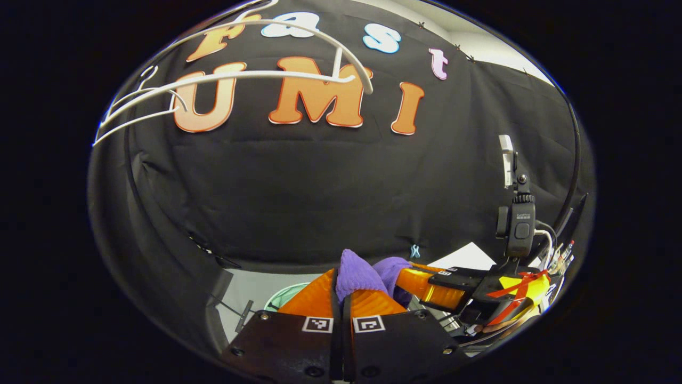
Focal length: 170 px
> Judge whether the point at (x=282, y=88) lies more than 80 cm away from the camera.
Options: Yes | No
No
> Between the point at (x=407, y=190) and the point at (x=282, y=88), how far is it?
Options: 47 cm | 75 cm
75 cm
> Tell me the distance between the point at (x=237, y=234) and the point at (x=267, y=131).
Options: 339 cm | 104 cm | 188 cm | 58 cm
58 cm
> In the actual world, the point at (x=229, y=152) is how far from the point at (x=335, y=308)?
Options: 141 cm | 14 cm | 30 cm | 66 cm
66 cm
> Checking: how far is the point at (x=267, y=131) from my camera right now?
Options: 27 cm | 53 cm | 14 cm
53 cm
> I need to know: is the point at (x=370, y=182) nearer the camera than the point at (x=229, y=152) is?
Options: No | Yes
No
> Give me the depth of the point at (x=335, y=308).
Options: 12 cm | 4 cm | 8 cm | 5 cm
8 cm
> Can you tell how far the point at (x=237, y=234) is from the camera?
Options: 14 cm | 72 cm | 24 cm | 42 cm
72 cm
